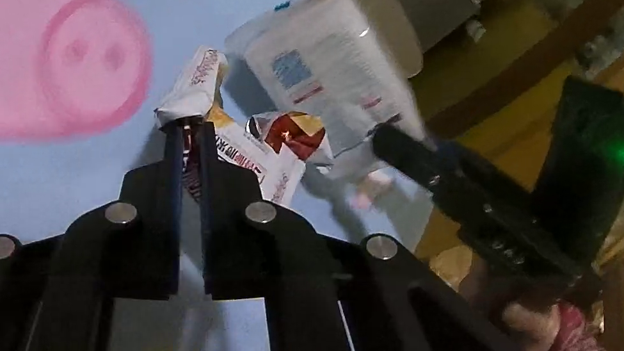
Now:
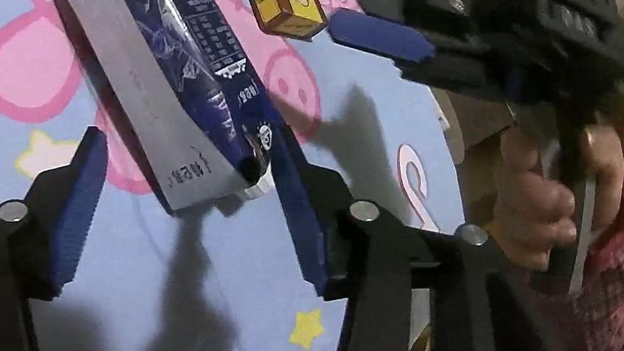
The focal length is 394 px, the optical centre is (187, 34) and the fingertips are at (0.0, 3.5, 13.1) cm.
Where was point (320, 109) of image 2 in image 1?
[150, 65]
